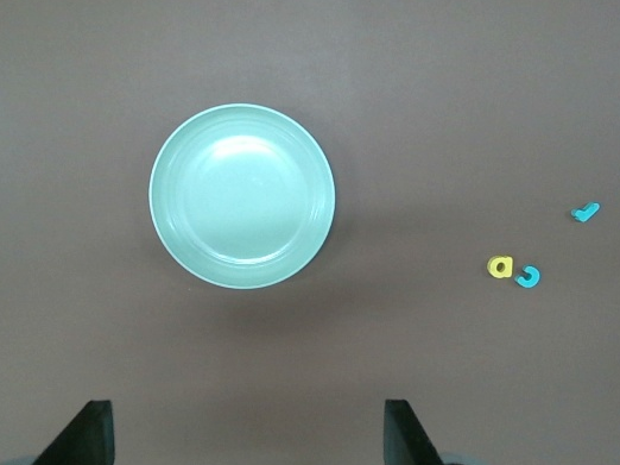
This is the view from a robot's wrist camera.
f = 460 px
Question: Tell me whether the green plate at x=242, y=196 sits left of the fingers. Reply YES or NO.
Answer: YES

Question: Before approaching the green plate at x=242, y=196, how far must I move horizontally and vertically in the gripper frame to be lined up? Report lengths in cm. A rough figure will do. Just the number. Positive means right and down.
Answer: -3, -7

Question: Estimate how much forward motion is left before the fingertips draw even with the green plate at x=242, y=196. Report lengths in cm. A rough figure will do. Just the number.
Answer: 35

